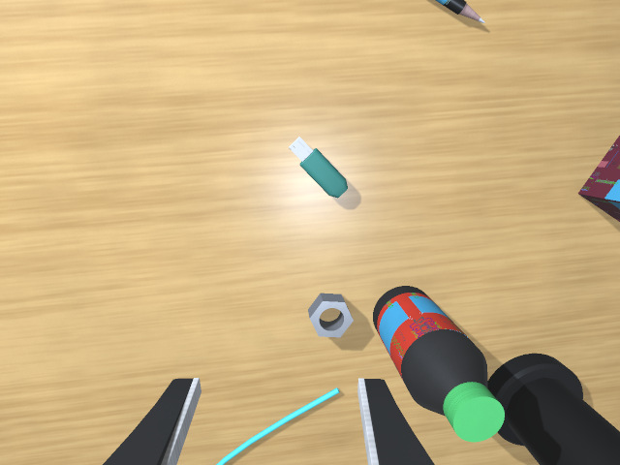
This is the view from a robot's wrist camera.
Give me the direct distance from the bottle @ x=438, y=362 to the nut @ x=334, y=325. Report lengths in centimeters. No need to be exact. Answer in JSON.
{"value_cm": 11}
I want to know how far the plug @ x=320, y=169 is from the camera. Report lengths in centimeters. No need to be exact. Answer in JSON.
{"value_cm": 29}
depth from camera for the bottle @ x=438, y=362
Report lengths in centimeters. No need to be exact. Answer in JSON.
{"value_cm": 24}
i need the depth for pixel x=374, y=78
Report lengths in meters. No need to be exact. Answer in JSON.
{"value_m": 0.29}
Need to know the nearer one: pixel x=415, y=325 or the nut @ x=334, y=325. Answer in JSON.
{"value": "pixel x=415, y=325"}
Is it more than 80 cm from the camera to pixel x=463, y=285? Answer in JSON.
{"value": false}
